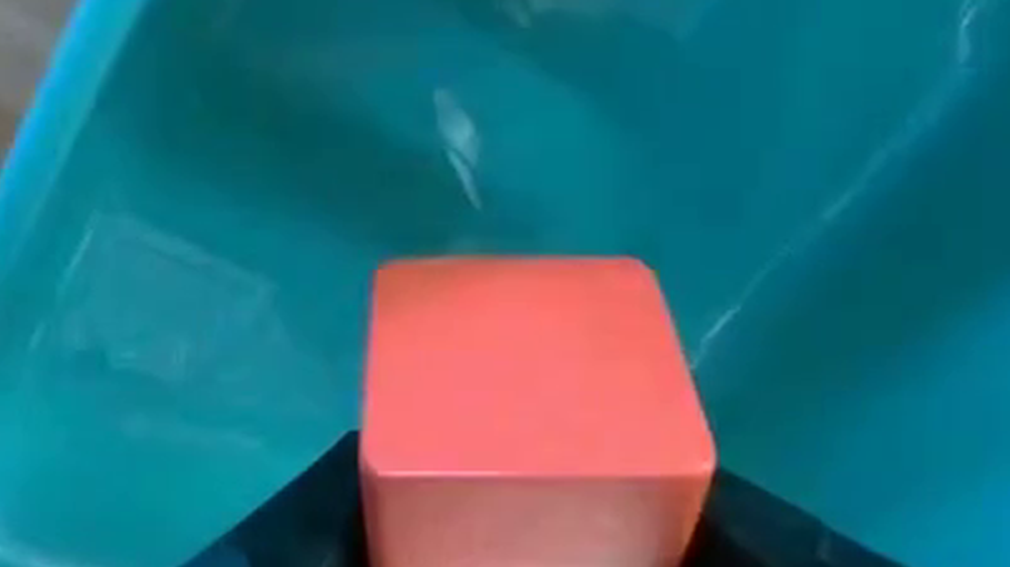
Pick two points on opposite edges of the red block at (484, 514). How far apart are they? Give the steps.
True span ≈ 3.1 cm
Opposite edges: (363, 514), (698, 514)
Span in the image = 698 - 363 = 335 px
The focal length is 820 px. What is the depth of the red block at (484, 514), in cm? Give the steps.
Distance from the camera = focal length × true span / span in the image = 820 × 3.1 / 335 = 7.6 cm
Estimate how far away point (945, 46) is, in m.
0.13
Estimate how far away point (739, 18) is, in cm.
12.2
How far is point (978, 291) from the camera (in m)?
0.13
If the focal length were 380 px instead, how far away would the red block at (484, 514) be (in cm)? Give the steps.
Distance from the camera = focal length × true span / span in the image = 380 × 3.1 / 335 = 3.5 cm
